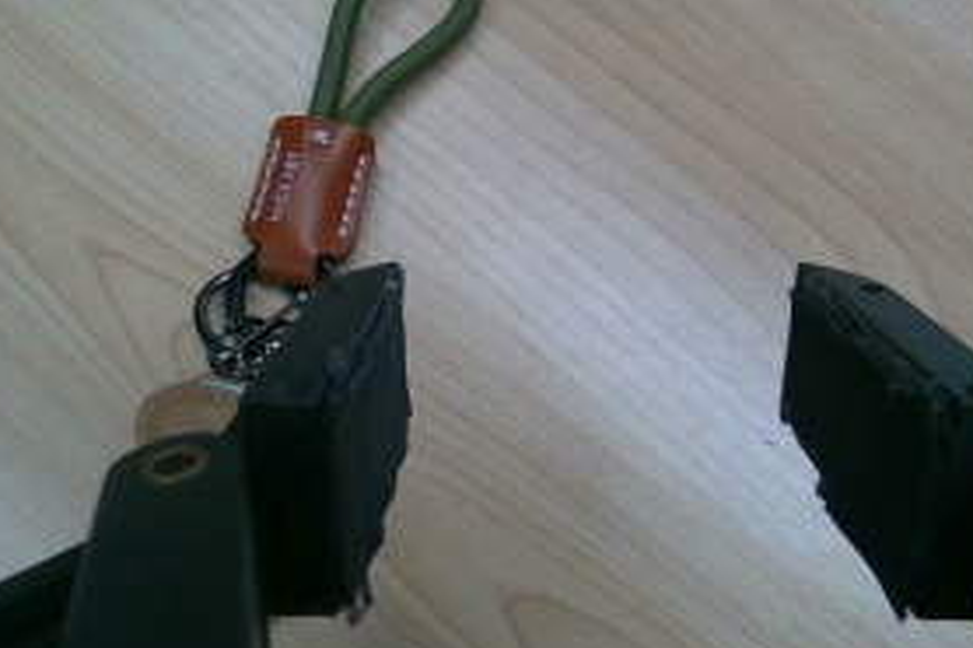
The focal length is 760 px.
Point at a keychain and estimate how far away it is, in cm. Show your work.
Position in the image: (302, 215)
Opposite edges: (259, 166), (362, 218)
Size in pixels = sqrt((362 - 259)^2 + (218 - 166)^2) = 115 px
Actual size ≈ 2.7 cm
Distance from the camera = focal length * actual size / size in pixels = 760 * 2.7 / 115 = 17.8 cm
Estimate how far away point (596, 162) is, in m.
0.198
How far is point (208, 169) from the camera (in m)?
0.191
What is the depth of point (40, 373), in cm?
17.6
